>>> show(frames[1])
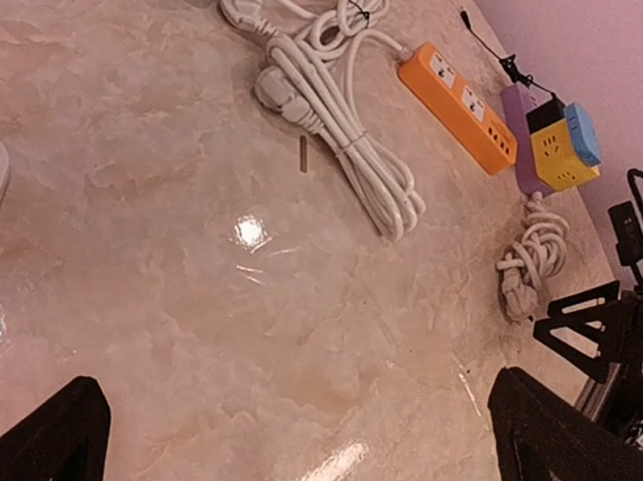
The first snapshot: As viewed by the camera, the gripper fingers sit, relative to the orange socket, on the left.
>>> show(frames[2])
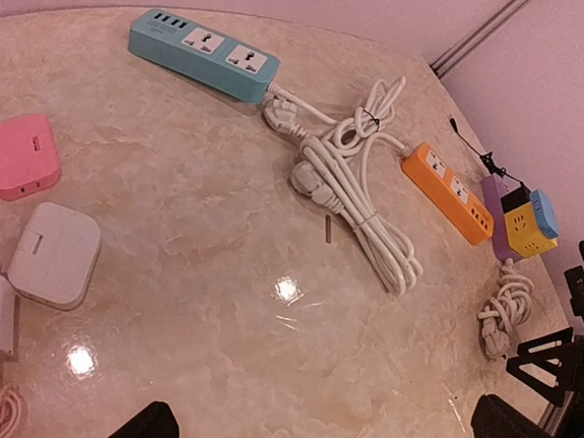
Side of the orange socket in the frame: right.
